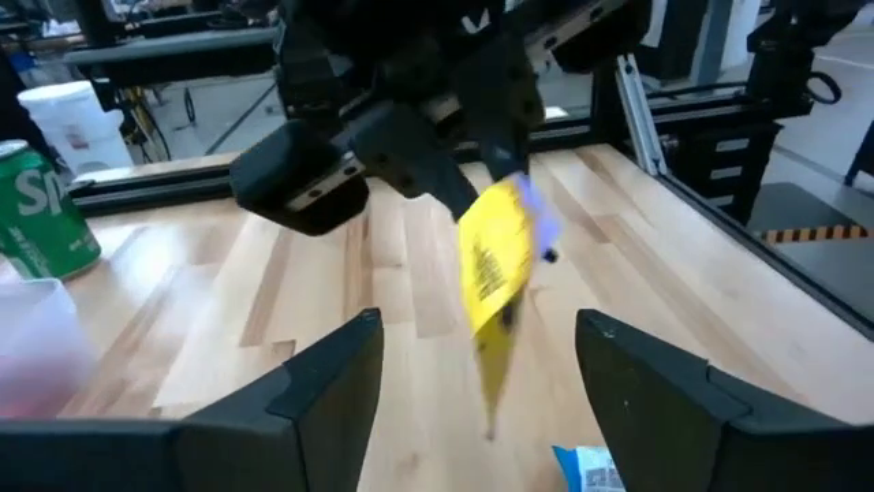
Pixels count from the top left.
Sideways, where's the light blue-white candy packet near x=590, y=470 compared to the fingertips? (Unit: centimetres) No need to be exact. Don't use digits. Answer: Right: six centimetres
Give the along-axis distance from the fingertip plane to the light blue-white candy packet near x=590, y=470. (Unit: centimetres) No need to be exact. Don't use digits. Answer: Six centimetres
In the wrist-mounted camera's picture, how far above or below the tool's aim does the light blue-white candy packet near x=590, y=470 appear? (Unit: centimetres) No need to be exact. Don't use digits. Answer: Down: eleven centimetres
